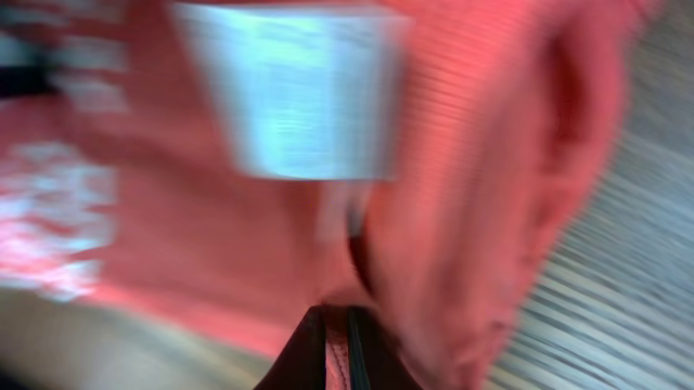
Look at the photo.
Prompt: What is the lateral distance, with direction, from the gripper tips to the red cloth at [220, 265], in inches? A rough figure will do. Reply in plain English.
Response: The left/right displacement of the red cloth at [220, 265] relative to the tool tip is 2 in left.

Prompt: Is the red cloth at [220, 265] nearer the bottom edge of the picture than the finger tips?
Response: No.

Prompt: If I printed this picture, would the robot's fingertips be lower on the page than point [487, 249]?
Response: Yes.

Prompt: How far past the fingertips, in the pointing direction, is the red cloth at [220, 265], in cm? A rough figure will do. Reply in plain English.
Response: The red cloth at [220, 265] lies ahead of the gripper tips, along the gripper axis, by 4 cm.

